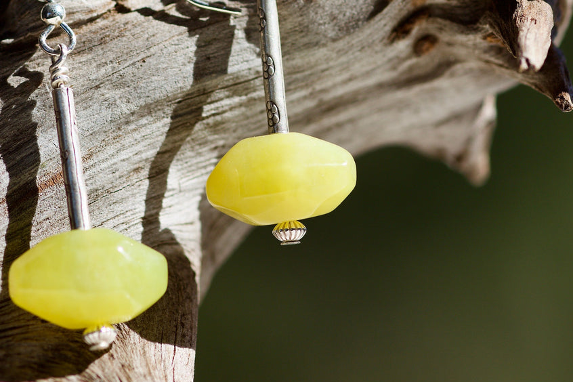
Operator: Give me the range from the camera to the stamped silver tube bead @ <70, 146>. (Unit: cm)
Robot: 11.5 centimetres
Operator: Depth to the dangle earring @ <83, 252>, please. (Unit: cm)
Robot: 10.9 centimetres
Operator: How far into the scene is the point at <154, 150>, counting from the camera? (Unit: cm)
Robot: 12.5 centimetres
